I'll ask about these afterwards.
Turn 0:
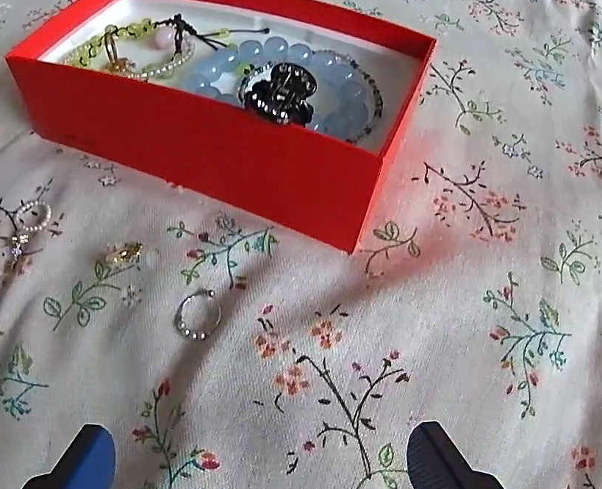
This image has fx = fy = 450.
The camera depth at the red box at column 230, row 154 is 16.7cm.
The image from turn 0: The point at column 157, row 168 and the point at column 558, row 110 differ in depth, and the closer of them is the point at column 157, row 168.
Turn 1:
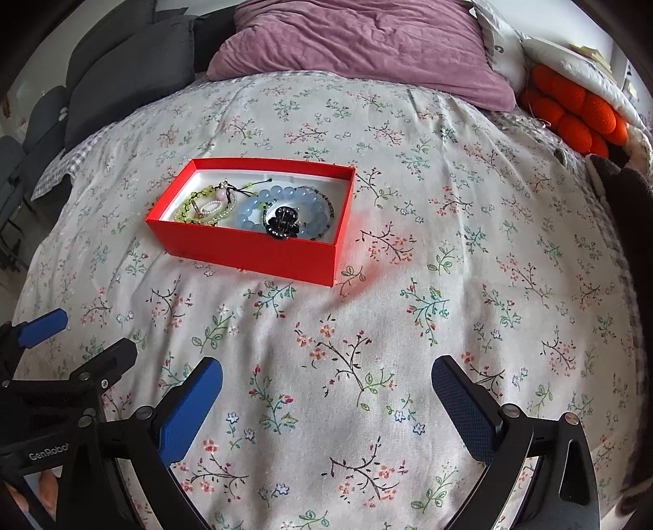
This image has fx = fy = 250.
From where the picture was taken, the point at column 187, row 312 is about 19.7cm away.
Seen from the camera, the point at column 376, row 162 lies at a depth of 28.3cm.
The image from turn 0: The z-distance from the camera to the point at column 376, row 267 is 18.2cm.
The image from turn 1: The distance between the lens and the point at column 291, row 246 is 17.5cm.
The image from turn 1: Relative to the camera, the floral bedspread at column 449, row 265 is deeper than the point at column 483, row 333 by 3.5cm.
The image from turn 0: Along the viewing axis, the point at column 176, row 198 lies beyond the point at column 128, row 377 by 4.1cm.
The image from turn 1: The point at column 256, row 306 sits 20.1cm from the camera.
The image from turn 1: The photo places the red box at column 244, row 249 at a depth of 18.9cm.
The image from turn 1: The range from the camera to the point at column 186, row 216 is 20.8cm.
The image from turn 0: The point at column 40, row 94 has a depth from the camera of 18.3cm.
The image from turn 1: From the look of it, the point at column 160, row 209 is 19.7cm from the camera.
